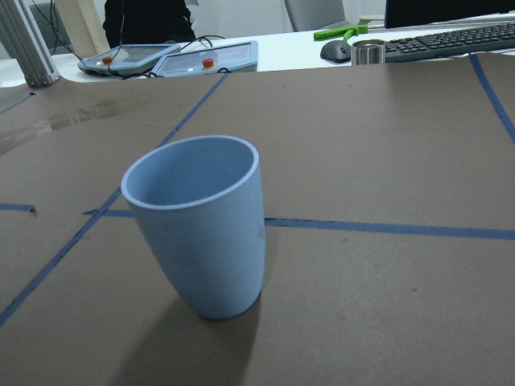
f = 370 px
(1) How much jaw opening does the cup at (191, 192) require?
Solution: 7.3 cm
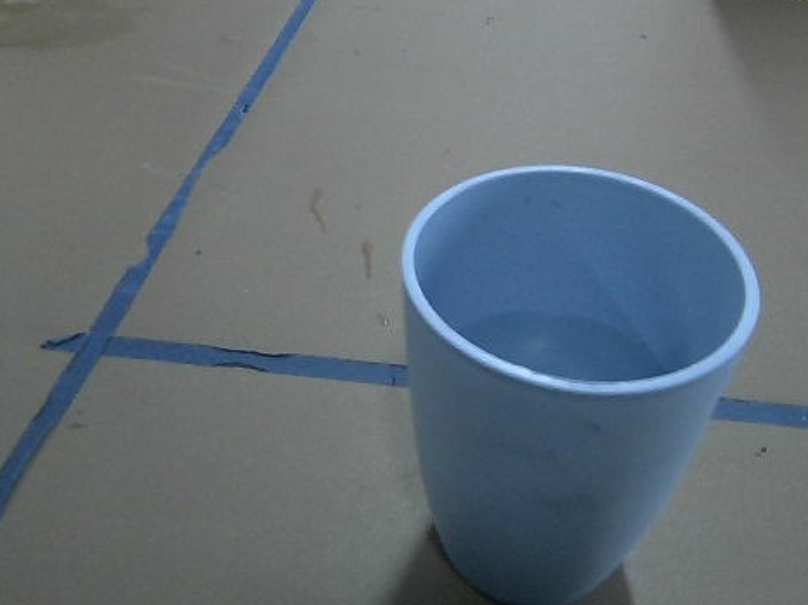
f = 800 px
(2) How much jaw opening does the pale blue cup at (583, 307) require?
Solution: 7.1 cm
